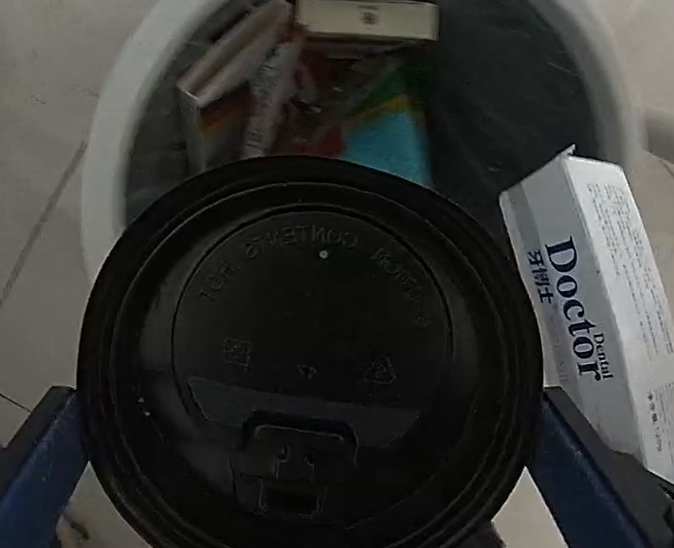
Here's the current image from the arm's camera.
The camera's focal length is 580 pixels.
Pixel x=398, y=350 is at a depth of 105 mm.
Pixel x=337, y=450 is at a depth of 102 mm.
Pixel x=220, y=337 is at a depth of 103 mm.
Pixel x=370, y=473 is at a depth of 102 mm.
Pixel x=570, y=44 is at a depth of 228 mm.
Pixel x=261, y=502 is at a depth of 98 mm.
